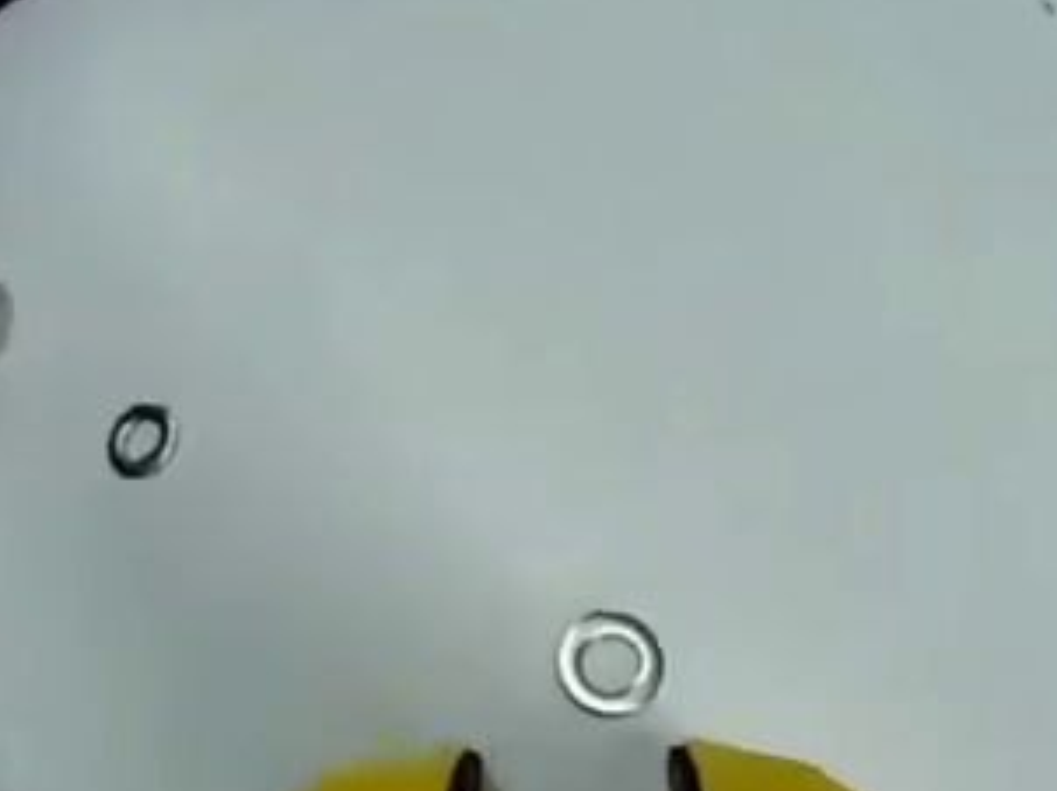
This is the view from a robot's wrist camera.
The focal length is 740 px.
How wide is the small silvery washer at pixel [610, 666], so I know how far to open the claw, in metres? roughly 0.021 metres
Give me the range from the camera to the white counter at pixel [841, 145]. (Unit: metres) roughly 0.208 metres
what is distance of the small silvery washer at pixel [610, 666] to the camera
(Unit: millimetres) roughly 138 millimetres
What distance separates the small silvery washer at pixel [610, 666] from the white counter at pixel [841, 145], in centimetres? roughly 17.2 centimetres
